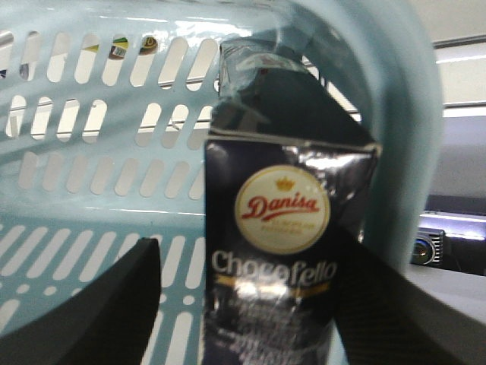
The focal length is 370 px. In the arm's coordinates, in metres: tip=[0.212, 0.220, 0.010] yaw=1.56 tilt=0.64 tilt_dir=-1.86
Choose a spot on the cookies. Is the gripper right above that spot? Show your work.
Cookies: at (281, 252)
Where the gripper would land: (244, 267)
Gap right in the image ≈ 0.022 m
Gap up in the image ≈ 0.016 m
Image right, in the arm's axes = (cos(yaw), sin(yaw)) = (cos(1.56), sin(1.56)) = (0.011, 1.000)
Image up, in the arm's axes = (-sin(yaw), cos(yaw)) = (-1.000, 0.011)
Move = gap right × image right + gap up × image up = 0.022 × (0.011, 1.000) + 0.016 × (-1.000, 0.011) = (-0.016, 0.022) m
Goal = tip + move = (0.212, 0.220) + (-0.016, 0.022) = (0.196, 0.242) m
Length of the move = √((-0.016)² + 0.022²) = 0.027 m
Lined up (within 0.02 m)? 0.027 ≥ 0.02, so no
